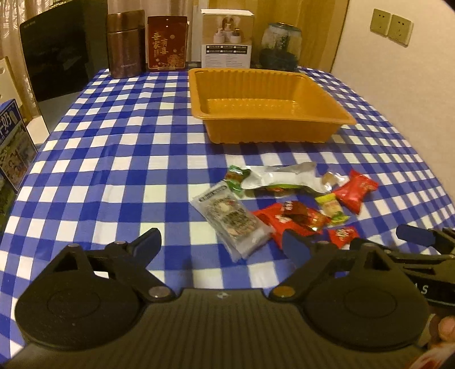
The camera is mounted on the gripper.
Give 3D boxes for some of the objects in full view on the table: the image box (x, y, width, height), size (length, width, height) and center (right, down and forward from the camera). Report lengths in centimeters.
- white snack packet: [191, 181, 82, 81], [8.4, 4.6, 1.9], [0.2, 3.9, 22.4] cm

